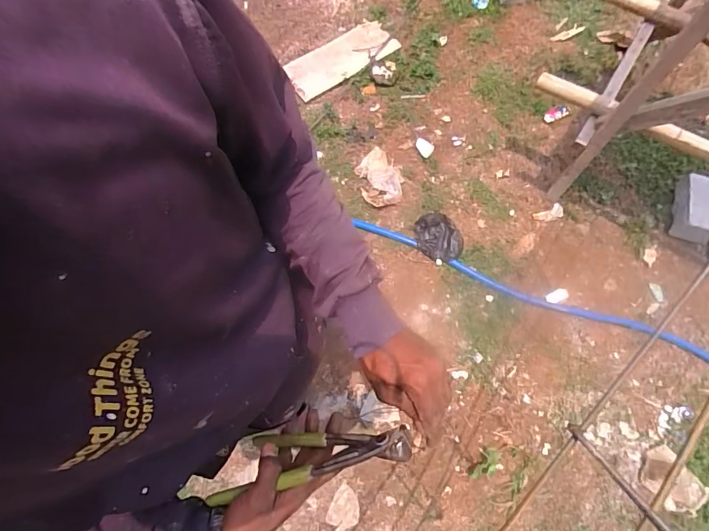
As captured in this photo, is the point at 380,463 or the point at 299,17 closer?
the point at 380,463

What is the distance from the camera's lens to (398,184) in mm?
1592

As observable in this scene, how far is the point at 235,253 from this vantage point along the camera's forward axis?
0.32 metres

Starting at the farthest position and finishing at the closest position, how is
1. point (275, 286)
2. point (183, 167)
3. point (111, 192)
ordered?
point (275, 286) → point (183, 167) → point (111, 192)

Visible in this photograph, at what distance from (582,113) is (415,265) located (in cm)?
94.3

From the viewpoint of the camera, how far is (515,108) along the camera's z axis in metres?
1.75

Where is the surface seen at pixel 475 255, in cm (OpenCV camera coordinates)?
(43.3, -3.4, 155.2)

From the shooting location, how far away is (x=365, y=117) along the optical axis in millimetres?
1803

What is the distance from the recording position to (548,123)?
1728 millimetres

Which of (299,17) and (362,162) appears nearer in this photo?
(362,162)

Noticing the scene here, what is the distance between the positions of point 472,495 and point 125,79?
1384 millimetres

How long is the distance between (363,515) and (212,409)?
1.13 m

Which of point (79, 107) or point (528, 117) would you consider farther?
point (528, 117)

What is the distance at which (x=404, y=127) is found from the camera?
175.4 centimetres

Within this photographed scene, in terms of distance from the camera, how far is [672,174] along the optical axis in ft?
5.34

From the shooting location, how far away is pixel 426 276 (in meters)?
1.53

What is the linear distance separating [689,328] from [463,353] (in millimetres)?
762

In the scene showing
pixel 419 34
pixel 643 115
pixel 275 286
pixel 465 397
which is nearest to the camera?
pixel 275 286

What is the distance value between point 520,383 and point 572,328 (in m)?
0.25

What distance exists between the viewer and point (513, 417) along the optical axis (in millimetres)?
1357

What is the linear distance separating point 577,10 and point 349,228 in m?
2.06

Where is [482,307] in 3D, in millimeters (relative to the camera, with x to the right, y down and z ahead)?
(434, 144, 1482)

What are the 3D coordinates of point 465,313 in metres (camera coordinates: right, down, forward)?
(0.379, 0.165, 1.480)
